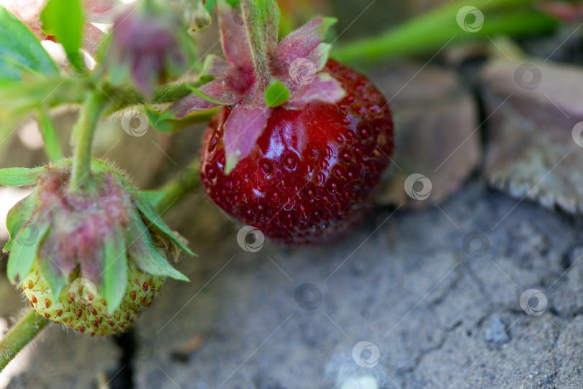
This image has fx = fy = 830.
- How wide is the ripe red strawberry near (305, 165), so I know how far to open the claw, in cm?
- Maybe 2.7 cm.
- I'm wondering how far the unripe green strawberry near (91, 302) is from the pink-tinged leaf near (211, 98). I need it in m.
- Estimated: 0.032 m.
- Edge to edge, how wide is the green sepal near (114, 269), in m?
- 0.003 m wide.
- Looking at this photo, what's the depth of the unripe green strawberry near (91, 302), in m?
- About 0.113 m.
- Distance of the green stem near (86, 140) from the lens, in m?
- Approximately 0.104 m.
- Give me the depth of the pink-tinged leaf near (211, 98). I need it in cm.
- Estimated at 11.3 cm.
